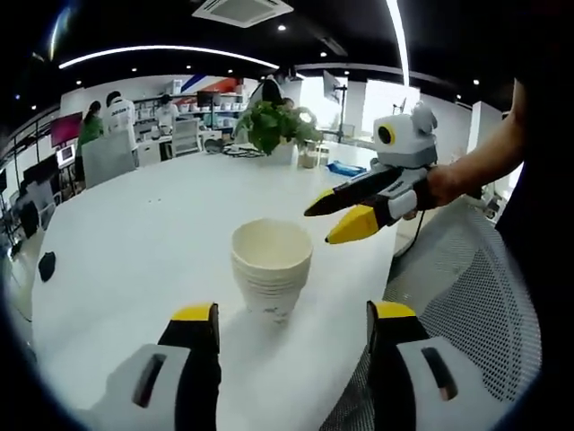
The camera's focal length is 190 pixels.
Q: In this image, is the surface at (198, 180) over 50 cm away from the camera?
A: yes
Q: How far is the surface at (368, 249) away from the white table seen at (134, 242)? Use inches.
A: 19.1 in
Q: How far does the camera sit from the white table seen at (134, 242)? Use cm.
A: 29.6 cm
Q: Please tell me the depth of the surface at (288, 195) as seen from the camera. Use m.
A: 0.554 m
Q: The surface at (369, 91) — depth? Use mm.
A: 4402 mm
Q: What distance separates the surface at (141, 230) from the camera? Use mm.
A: 336 mm
